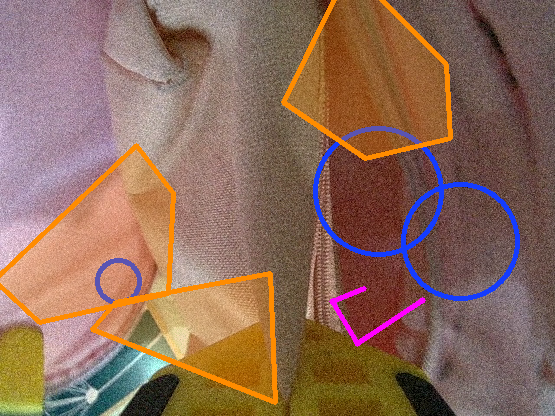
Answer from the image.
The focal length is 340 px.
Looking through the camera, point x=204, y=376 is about 6 cm away.
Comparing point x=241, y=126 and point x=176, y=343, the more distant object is point x=176, y=343.
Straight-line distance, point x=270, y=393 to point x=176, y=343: 77 cm.
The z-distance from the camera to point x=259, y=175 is 7 cm.
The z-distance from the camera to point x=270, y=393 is 6 cm.
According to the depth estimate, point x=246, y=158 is 7 cm from the camera.
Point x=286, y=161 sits 7 cm from the camera.
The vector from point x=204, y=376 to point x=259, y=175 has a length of 4 cm.
